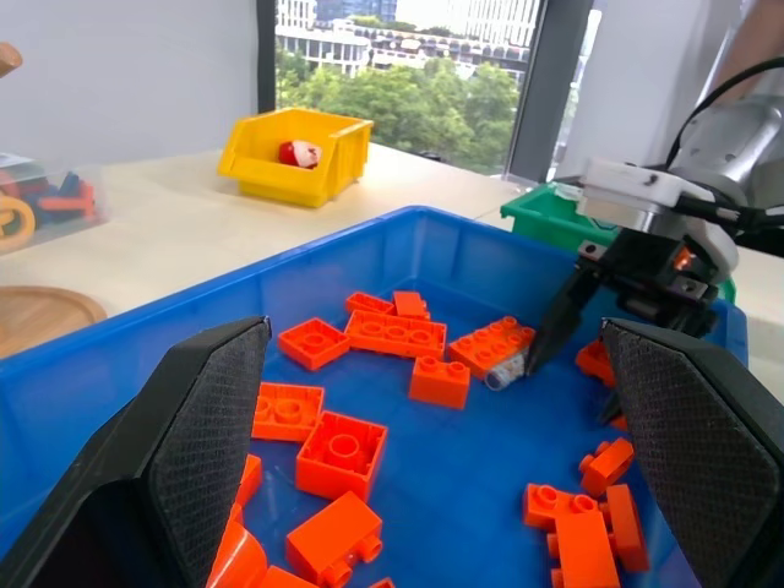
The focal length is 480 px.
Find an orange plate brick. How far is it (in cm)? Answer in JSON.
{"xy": [341, 533], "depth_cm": 17.7}
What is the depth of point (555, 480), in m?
0.222
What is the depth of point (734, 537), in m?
0.061
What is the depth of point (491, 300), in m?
0.366
